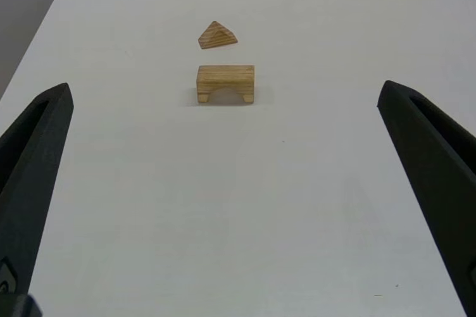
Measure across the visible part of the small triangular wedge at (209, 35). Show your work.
True size ~ 4.2 cm
Edges: (198, 38), (230, 31)
Size in pixels = sqrt((230 - 198)**2 + (38 - 31)**2) = 33 px
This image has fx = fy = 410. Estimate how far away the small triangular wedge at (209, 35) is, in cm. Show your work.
Distance = focal length * true size / size in pixels = 410 * 4.2 / 33 = 52.2 cm
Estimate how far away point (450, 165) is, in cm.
9.0
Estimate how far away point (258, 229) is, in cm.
32.3
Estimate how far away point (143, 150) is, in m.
0.396
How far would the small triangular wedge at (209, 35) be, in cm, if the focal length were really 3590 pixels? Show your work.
Distance = focal length * true size / size in pixels = 3590 * 4.2 / 33 = 456.9 cm
